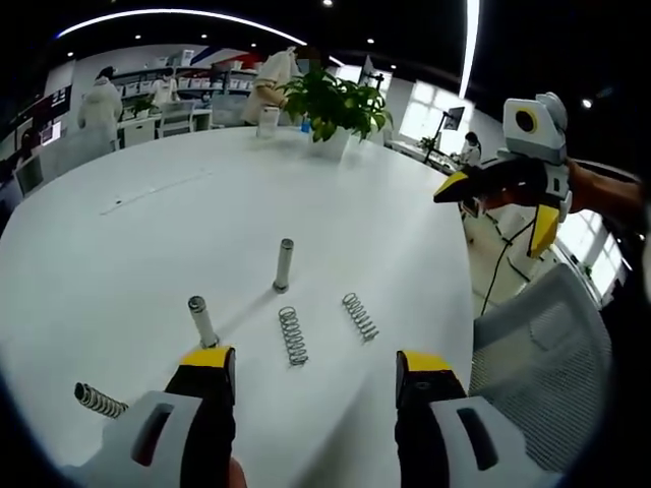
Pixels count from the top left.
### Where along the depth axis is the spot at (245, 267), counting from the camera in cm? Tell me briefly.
It's about 22.8 cm away.

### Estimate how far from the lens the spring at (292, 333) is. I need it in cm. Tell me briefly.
It's about 17.9 cm away.

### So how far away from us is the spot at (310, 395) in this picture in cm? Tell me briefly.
The depth is 13.9 cm.

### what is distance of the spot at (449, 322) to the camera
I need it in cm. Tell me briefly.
The depth is 22.7 cm.

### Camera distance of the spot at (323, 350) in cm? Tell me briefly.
The depth is 17.4 cm.

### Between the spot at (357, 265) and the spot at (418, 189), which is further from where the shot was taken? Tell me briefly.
The spot at (418, 189) is further.

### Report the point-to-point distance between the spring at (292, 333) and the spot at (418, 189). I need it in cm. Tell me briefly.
Approximately 72.1 cm.

